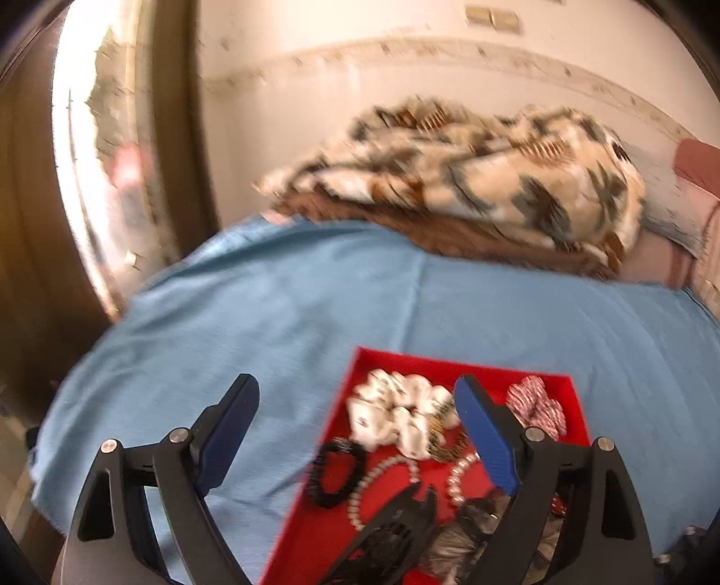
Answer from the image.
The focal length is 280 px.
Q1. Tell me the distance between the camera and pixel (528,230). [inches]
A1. 18.0 inches

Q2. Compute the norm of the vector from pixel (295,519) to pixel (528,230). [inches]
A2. 22.5 inches

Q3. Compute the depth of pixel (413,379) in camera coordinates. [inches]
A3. 9.7 inches

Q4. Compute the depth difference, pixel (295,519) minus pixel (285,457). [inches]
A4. -2.6 inches

